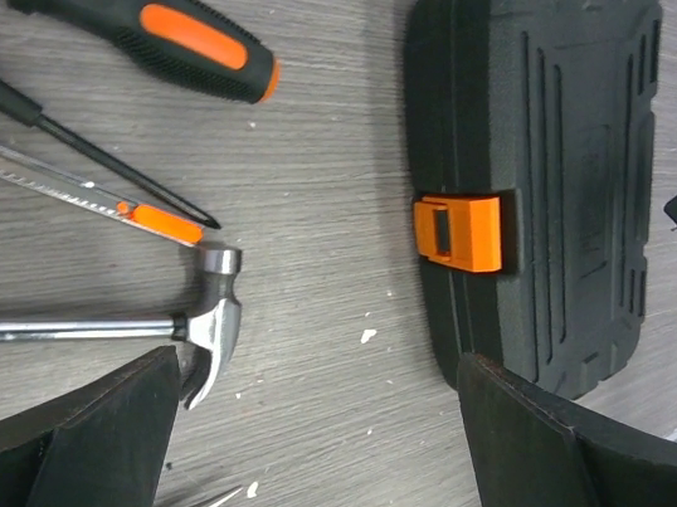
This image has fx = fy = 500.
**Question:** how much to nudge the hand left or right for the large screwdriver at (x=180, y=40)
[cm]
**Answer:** left 5.0

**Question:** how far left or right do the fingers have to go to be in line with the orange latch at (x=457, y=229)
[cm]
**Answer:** right 6.9

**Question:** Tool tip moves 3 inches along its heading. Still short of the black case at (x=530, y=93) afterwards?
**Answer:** yep

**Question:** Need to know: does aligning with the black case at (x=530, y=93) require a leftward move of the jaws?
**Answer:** nope

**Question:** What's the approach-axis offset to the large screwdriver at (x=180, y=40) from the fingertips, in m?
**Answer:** 0.101

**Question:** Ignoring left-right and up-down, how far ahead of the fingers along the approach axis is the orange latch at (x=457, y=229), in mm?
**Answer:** 107

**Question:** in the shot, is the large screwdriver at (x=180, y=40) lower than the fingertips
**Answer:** nope

